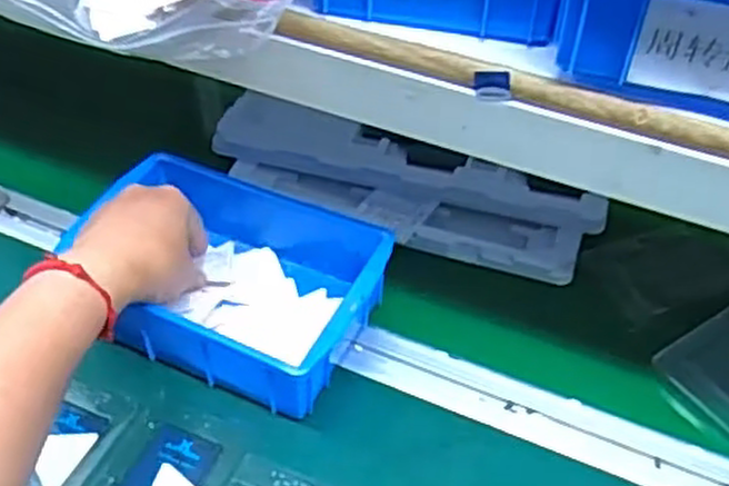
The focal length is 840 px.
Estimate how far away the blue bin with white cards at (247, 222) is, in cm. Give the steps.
Endpoints: (82, 215), (359, 333)
Real size: about 20.6 cm
Apparent size = sqrt((359 - 82)^2 + (333 - 215)^2) = 301 px
Depth = focal length * real size / apparent size = 840 * 20.6 / 301 = 57.5 cm
